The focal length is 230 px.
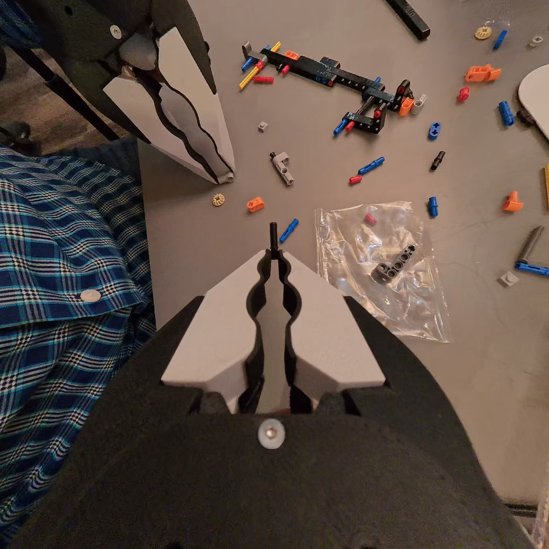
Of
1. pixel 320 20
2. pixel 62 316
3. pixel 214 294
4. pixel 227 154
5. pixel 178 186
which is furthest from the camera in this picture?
pixel 320 20

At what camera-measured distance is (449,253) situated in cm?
17.8

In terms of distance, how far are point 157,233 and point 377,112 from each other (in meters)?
0.230

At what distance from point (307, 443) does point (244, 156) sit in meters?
0.251

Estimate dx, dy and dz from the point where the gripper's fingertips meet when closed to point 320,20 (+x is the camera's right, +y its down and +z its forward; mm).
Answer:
(53, -281, 115)

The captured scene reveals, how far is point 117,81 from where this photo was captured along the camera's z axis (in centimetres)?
16.0

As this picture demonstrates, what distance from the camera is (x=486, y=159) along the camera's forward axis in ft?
0.625

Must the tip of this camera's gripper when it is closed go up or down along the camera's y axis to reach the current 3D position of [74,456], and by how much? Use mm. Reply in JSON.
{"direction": "down", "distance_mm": 54}

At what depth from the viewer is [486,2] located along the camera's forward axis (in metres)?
0.230

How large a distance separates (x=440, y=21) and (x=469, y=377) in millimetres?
339

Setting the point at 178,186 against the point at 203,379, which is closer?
the point at 203,379

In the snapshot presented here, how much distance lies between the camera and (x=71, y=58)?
0.147m

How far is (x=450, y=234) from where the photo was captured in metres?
0.182

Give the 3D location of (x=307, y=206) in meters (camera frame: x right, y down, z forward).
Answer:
(0.030, -0.062, 0.212)

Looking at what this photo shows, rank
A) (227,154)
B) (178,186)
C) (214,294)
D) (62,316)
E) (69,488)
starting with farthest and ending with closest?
(178,186) > (227,154) > (62,316) > (214,294) > (69,488)

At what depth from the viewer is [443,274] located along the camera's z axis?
175 mm

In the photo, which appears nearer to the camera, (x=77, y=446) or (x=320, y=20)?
(x=77, y=446)

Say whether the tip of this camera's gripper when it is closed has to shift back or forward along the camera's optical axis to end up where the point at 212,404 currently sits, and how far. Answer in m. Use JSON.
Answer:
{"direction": "back", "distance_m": 0.095}

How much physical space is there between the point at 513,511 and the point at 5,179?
36.6cm

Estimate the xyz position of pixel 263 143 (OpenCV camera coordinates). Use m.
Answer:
(-0.012, -0.136, 0.239)

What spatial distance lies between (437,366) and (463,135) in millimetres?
196

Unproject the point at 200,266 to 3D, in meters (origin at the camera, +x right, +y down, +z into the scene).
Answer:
(-0.070, -0.007, 0.216)

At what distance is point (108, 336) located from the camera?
178 mm

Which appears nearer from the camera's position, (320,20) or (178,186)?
(178,186)

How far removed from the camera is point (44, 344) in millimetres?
139

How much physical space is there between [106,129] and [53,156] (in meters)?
0.482

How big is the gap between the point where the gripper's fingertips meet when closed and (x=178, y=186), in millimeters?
159
